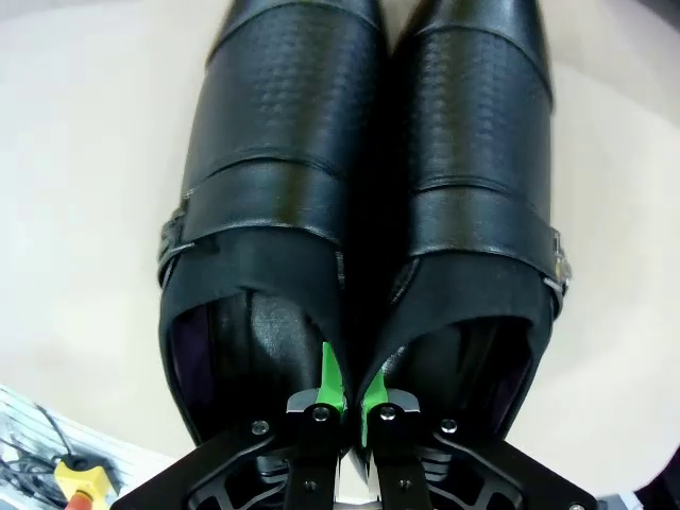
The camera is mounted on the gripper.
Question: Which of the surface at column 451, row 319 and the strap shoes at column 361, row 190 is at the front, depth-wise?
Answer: The surface at column 451, row 319

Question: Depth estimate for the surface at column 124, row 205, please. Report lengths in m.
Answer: Roughly 0.203 m

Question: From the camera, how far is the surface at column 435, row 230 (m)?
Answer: Roughly 0.107 m

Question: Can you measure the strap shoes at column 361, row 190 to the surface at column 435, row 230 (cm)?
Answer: Roughly 3.0 cm

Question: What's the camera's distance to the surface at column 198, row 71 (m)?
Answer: Roughly 0.181 m

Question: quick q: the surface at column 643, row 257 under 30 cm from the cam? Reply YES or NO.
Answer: YES

